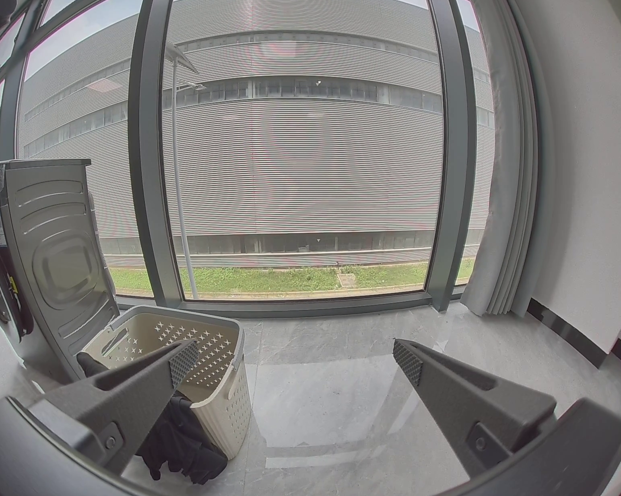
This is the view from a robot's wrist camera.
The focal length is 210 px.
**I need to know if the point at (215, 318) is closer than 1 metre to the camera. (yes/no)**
yes

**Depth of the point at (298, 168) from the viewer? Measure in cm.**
That's 90.2 centimetres.

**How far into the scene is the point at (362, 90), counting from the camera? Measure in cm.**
80.7 centimetres or so.

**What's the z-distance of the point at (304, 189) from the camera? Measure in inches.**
The point at (304, 189) sits about 37.0 inches away.

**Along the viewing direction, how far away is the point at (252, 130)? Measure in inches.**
Roughly 32.0 inches.

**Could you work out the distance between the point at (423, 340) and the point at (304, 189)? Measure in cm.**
Just about 90.3 centimetres.

